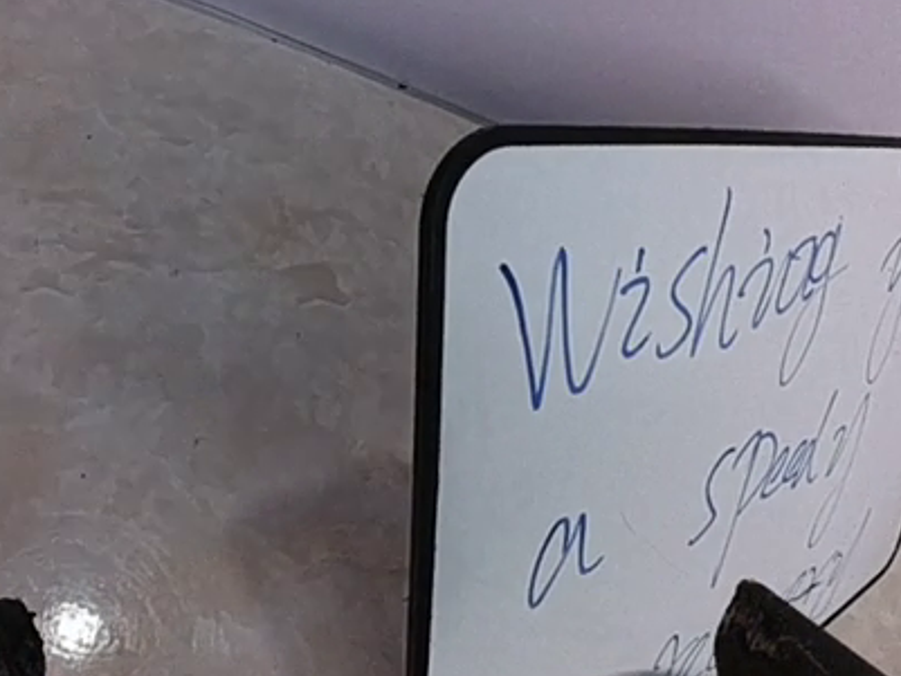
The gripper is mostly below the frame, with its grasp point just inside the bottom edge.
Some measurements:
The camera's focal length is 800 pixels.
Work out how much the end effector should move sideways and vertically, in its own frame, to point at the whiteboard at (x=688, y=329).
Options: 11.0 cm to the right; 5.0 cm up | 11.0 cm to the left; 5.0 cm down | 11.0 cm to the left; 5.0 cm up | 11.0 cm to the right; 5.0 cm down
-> 11.0 cm to the right; 5.0 cm down
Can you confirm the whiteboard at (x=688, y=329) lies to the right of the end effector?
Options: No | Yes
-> Yes
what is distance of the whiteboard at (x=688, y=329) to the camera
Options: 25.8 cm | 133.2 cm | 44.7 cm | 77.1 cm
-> 25.8 cm
